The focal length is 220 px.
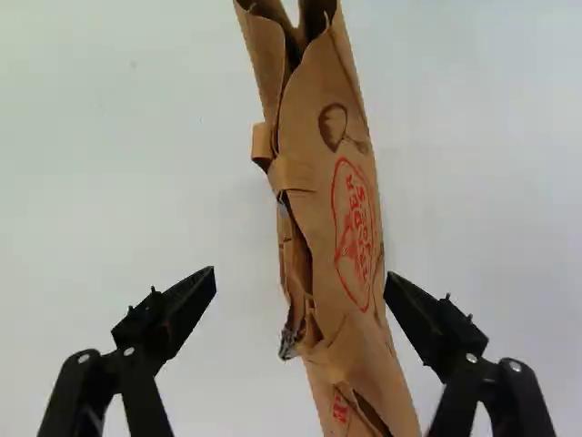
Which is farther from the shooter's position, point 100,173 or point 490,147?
point 100,173

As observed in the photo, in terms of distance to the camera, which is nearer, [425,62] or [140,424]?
[140,424]

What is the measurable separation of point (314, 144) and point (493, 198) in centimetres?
46.5

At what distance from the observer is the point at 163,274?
487 millimetres

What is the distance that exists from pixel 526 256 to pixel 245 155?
0.61 meters

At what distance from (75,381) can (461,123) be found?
0.61m

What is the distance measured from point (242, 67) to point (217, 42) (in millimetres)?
82

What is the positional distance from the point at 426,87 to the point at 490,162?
0.20 m

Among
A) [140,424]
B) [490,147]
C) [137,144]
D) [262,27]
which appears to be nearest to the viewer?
[140,424]

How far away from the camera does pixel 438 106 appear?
44.1cm

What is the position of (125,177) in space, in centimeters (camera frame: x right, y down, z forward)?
(-39.6, -10.9, 49.1)

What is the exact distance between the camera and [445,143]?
440 mm

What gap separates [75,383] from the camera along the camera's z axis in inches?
3.39

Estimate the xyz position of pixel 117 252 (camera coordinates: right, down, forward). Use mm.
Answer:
(-417, 62, 495)

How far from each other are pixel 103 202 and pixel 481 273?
0.84 metres

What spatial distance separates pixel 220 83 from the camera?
472 mm

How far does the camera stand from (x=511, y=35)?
42.6 cm

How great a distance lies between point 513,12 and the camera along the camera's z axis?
0.42 meters

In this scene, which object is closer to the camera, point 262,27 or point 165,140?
point 262,27

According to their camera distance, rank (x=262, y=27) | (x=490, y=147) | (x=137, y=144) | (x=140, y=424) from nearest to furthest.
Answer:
(x=140, y=424)
(x=262, y=27)
(x=490, y=147)
(x=137, y=144)

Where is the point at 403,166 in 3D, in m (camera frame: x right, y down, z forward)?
(0.213, -0.123, 0.447)

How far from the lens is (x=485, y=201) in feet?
1.42

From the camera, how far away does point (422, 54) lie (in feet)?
1.45
